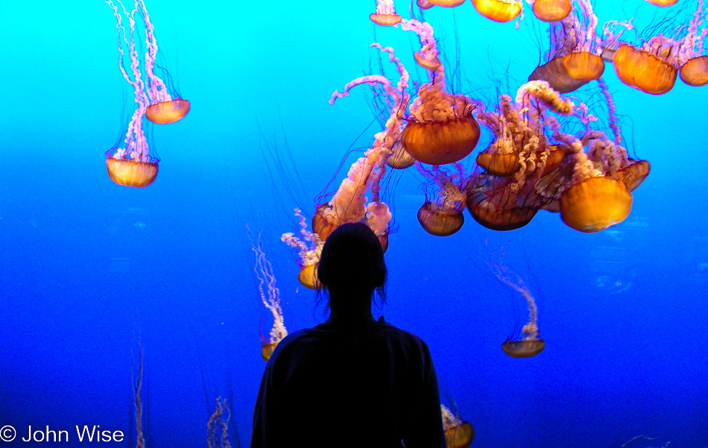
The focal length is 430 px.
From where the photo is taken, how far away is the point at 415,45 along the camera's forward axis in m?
3.78

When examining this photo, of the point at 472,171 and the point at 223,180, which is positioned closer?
the point at 472,171

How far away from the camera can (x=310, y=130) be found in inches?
151

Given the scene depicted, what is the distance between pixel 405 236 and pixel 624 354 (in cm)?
231

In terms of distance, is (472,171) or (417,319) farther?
(417,319)

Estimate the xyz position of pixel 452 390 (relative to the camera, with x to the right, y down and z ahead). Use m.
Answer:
(0.90, 1.52, 3.88)

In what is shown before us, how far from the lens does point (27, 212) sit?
3.78m

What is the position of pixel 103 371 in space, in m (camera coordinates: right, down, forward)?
(-2.26, 1.33, 3.84)

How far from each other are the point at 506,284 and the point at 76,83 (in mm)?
4234

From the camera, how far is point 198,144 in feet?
12.4

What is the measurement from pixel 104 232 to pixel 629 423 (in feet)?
16.4

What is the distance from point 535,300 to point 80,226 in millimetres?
4154

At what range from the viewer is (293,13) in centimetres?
374

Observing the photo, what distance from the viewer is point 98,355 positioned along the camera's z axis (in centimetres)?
383

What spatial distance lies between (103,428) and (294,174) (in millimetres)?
2865

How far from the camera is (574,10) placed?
2.56 meters

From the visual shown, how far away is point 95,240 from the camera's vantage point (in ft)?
12.3

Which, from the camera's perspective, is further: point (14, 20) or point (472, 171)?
point (14, 20)

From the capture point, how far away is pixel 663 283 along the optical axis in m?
3.95

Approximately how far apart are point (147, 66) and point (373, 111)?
5.99 ft

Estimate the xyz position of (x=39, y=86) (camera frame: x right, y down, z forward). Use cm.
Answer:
(-278, -122, 376)
